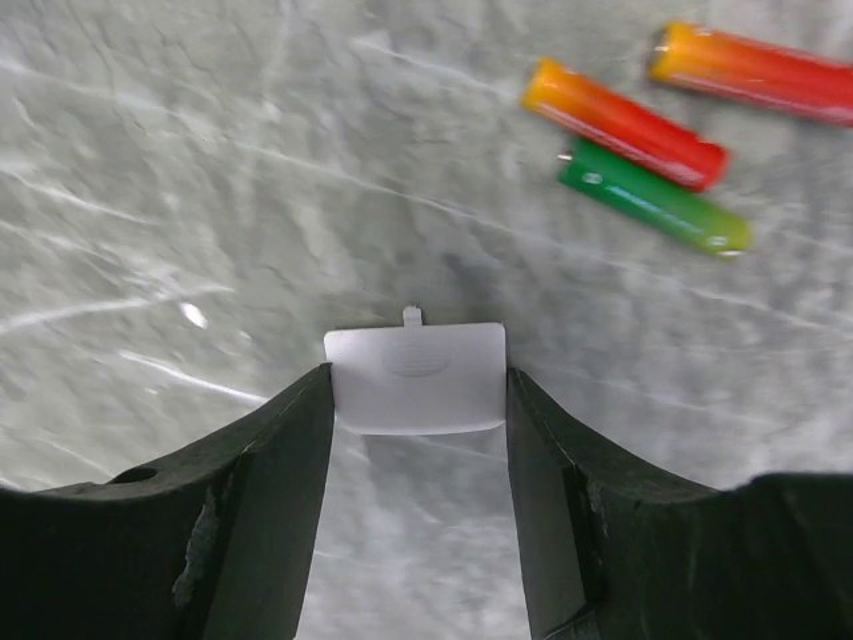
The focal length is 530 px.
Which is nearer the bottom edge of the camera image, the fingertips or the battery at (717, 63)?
The fingertips.
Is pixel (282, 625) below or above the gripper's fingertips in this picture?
Below.
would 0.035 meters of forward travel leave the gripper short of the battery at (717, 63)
No.
